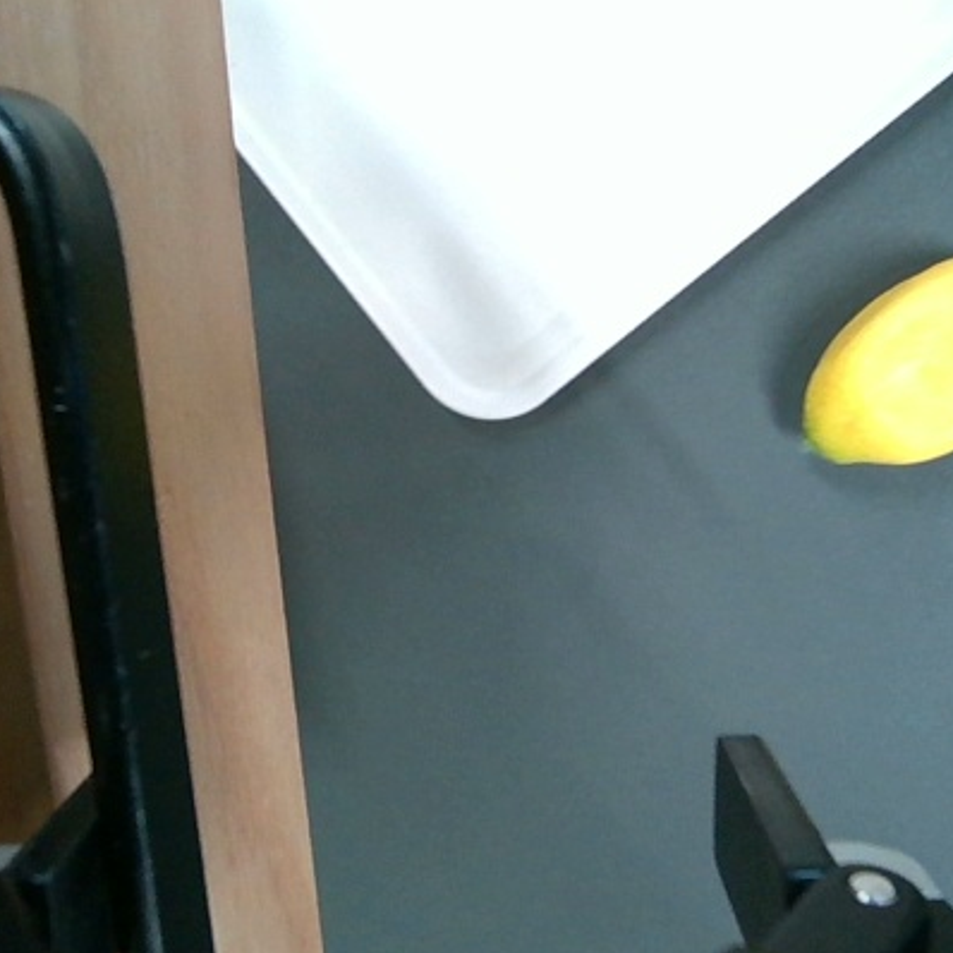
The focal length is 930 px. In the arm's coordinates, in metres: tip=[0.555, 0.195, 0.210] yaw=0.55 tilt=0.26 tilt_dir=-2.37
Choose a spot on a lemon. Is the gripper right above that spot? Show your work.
Lemon: pixel (925, 360)
Spot straight below the gripper: (612, 463)
Error right in the image ≈ 0.107 m
Error up in the image ≈ 0.047 m
Image right, in the arm's axes = (cos(yaw), sin(yaw)) = (cos(0.55), sin(0.55)) = (0.853, 0.523)
Image up, in the arm's axes = (-sin(yaw), cos(yaw)) = (-0.523, 0.853)
Move = error right × image right + error up × image up = 0.107 × (0.853, 0.523) + 0.047 × (-0.523, 0.853) = (0.067, 0.096) m
Goal = tip + move = (0.555, 0.195) + (0.067, 0.096) = (0.622, 0.291) m
Distance to move = √(0.067² + 0.096²) = 0.117 m
Lined up (within 0.02 m)? 0.117 ≥ 0.02, so no
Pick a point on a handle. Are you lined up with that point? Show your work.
Handle: pixel (77, 460)
Spot straight below the gripper: (612, 463)
Error right in the image ≈ -0.027 m
Error up in the image ≈ 0.059 m
Image right, in the arm's axes = (cos(yaw), sin(yaw)) = (cos(0.55), sin(0.55)) = (0.853, 0.523)
Image up, in the arm's axes = (-sin(yaw), cos(yaw)) = (-0.523, 0.853)
Move = error right × image right + error up × image up = -0.027 × (0.853, 0.523) + 0.059 × (-0.523, 0.853) = (-0.054, 0.036) m
Goal = tip + move = (0.555, 0.195) + (-0.054, 0.036) = (0.501, 0.231) m
Distance to move = √((-0.054)² + 0.036²) = 0.065 m
Lined up (within 0.02 m)? 0.065 ≥ 0.02, so no
